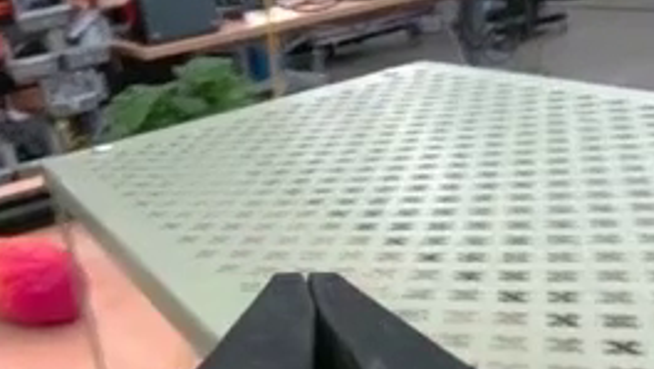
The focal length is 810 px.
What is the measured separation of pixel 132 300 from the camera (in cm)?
57.0

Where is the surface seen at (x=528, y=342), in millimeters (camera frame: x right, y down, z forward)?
(43, 34, 180)

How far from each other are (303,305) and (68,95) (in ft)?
8.219

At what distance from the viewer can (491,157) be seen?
11.78 inches

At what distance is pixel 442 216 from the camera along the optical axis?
0.252 metres

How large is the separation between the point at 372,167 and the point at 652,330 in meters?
0.140

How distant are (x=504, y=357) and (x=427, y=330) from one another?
19 millimetres

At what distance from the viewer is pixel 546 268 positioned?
213 millimetres

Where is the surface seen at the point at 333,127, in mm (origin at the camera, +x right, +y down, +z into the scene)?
(1, -25, 359)

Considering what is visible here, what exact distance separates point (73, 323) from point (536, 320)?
1.400ft

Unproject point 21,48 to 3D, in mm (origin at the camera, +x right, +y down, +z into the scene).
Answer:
(-947, -422, 2377)

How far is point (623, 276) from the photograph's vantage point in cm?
20.5

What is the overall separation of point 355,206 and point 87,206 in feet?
0.351

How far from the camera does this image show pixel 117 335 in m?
0.523

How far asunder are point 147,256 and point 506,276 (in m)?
0.108

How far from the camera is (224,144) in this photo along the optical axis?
0.356 meters

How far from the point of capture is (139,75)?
2.591 m

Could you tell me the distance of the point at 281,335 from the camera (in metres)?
0.084
